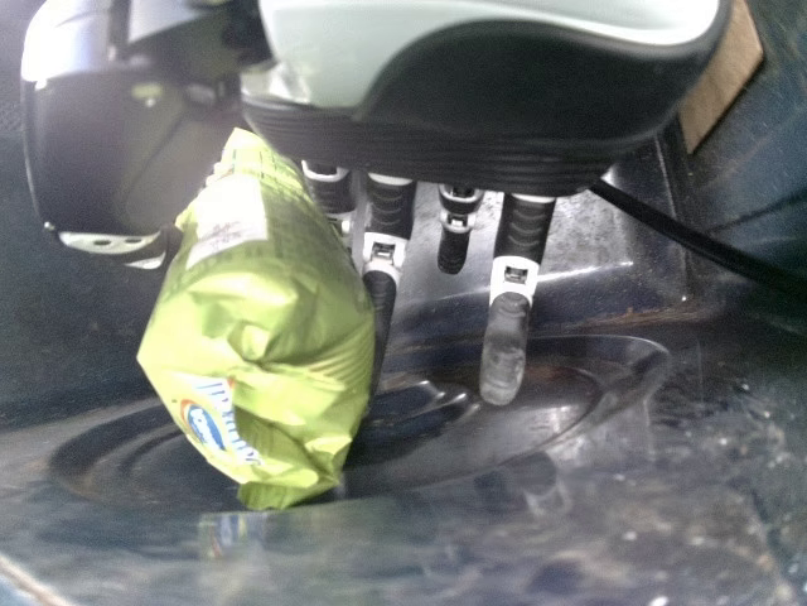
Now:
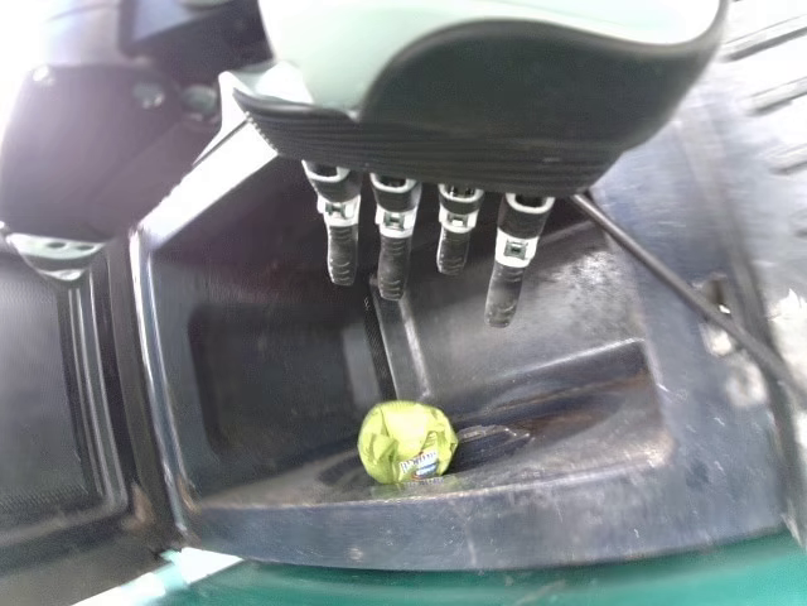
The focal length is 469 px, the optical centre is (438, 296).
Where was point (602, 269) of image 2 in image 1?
hidden
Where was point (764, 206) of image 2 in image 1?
out of view
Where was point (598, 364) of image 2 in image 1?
[562, 297]
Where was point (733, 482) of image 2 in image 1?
out of view
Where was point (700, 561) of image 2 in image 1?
out of view
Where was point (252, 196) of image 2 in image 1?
out of view
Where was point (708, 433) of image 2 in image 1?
out of view
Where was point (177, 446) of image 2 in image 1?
out of view
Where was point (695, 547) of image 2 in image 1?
out of view
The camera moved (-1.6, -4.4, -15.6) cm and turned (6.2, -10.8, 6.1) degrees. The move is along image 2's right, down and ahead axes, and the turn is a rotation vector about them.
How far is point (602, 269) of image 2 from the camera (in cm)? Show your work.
Match in image 1: hidden, so can't triangulate
Depth by eye ≈ 44.1 cm
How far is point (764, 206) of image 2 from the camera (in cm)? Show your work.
Match in image 1: out of view, so can't triangulate
Depth by eye ≈ 10.5 cm
